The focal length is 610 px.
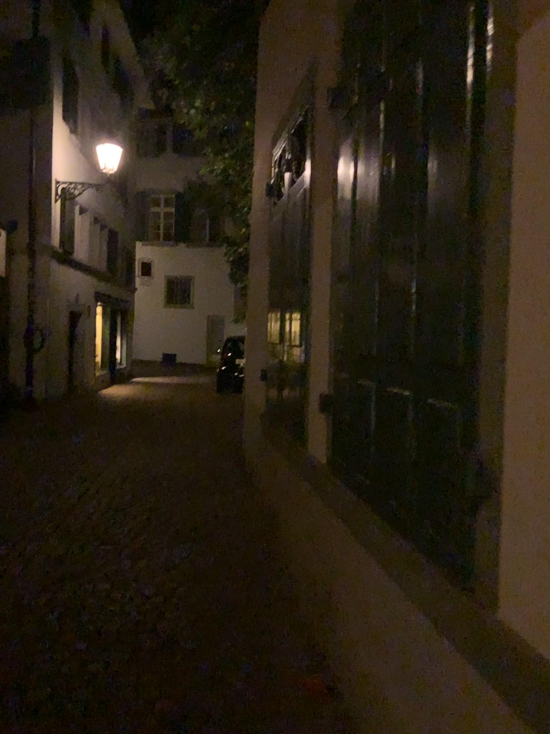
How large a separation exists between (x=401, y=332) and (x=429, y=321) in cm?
25

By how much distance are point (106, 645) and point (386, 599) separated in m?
1.57

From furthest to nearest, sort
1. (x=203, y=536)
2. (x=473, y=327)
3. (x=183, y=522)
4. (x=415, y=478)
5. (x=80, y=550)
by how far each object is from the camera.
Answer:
(x=183, y=522)
(x=203, y=536)
(x=80, y=550)
(x=415, y=478)
(x=473, y=327)

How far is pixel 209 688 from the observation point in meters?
2.60

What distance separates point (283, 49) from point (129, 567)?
378 centimetres

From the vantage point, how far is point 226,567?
12.8 feet

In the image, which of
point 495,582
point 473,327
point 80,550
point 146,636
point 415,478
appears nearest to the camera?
point 495,582

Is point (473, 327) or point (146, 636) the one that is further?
point (146, 636)

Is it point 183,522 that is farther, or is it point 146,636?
point 183,522

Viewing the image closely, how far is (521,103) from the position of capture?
52.5 inches

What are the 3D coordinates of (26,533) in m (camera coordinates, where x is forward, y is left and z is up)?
(4.40, 1.79, -1.26)

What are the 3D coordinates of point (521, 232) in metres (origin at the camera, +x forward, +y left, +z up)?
(1.35, -0.55, 0.28)

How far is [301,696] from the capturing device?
8.36 ft

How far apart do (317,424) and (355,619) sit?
1020 millimetres

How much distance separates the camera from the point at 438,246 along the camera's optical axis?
1.78m

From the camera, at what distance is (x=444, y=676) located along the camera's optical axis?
5.40 feet

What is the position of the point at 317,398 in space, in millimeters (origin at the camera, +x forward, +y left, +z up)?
(3186, -230, -206)

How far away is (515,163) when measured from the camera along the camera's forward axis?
1366mm

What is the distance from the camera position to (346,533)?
2.57m

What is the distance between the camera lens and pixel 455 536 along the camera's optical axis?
1.64 m

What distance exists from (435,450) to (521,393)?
0.47m

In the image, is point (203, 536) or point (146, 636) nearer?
point (146, 636)

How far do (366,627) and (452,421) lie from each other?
40.9 inches
